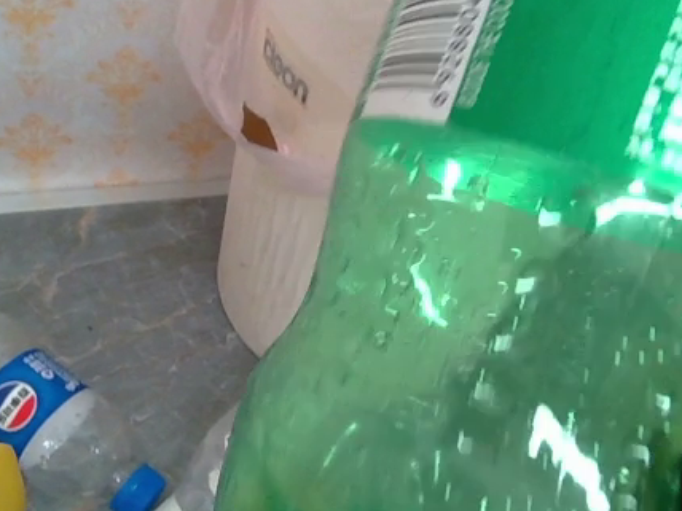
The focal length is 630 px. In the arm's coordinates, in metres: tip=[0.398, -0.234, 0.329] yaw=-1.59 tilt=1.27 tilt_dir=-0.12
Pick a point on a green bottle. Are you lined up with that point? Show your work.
Green bottle: at (584, 167)
Going straight down, the gripper lands at: (323, 473)
Gap right in the image ≈ 0.016 m
Gap up in the image ≈ 0.017 m
Image right, in the arm's axes = (cos(yaw), sin(yaw)) = (cos(-1.59), sin(-1.59)) = (-0.019, -1.000)
Image up, in the arm's axes = (-sin(yaw), cos(yaw)) = (1.000, -0.019)
Move = gap right * image right + gap up * image up = 0.016 * (-0.019, -1.000) + 0.017 * (1.000, -0.019) = (0.017, -0.016) m
New position = tip + move = (0.398, -0.234) + (0.017, -0.016) = (0.415, -0.250) m
Length of the move = sqrt(0.017^2 + (-0.016)^2) = 0.023 m
Lined up (within 0.02 m)? 0.023 >= 0.02, so no
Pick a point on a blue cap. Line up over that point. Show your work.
Blue cap: at (137, 495)
Going straight down, the gripper lands at: (323, 473)
Gap right in the image ≈ -0.021 m
Gap up in the image ≈ 0.109 m, ignoring height (the point only appears below the landing spot because of the viewpoint)
Image right, in the arm's axes = (cos(yaw), sin(yaw)) = (cos(-1.59), sin(-1.59)) = (-0.019, -1.000)
Image up, in the arm's axes = (-sin(yaw), cos(yaw)) = (1.000, -0.019)
Move = gap right * image right + gap up * image up = -0.021 * (-0.019, -1.000) + 0.109 * (1.000, -0.019) = (0.109, 0.019) m
New position = tip + move = (0.398, -0.234) + (0.109, 0.019) = (0.507, -0.215) m
Length of the move = sqrt(0.109^2 + 0.019^2) = 0.111 m
Lined up before moving (within 0.02 m)? 0.111 >= 0.02, so no
